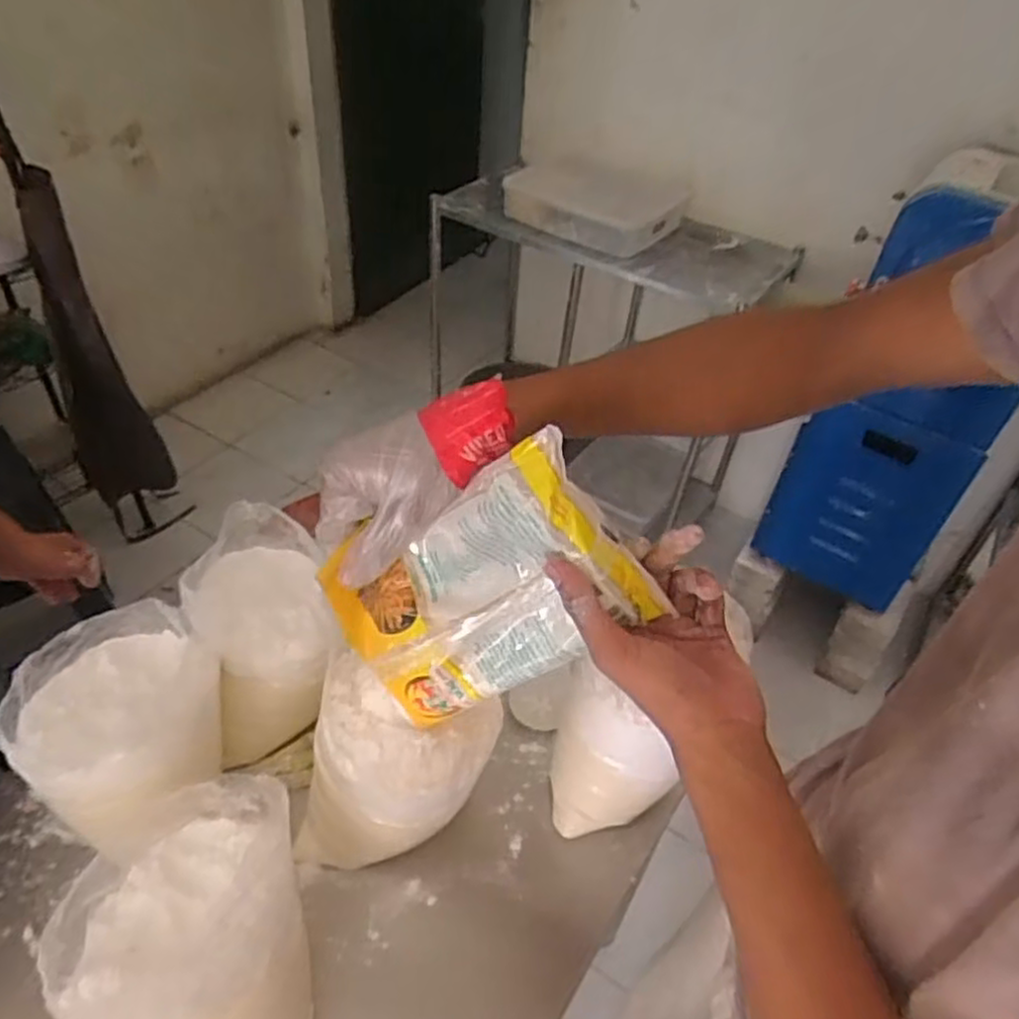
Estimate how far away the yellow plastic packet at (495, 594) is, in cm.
44.8
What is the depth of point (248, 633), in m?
0.600
